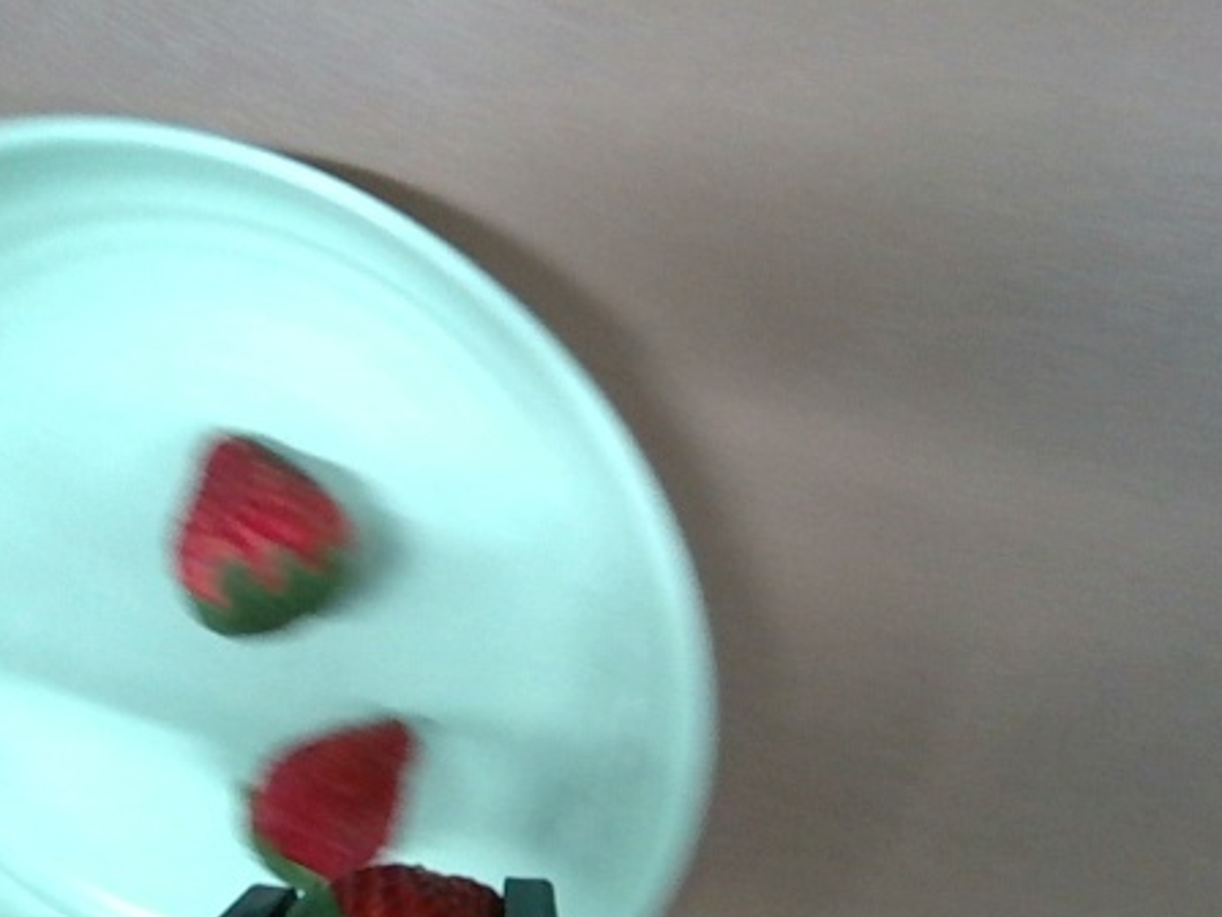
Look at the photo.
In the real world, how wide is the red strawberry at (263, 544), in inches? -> A grasp on the red strawberry at (263, 544) requires a jaw opening of about 1.1 in.
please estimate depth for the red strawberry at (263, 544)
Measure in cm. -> The red strawberry at (263, 544) sits 17.6 cm from the camera.
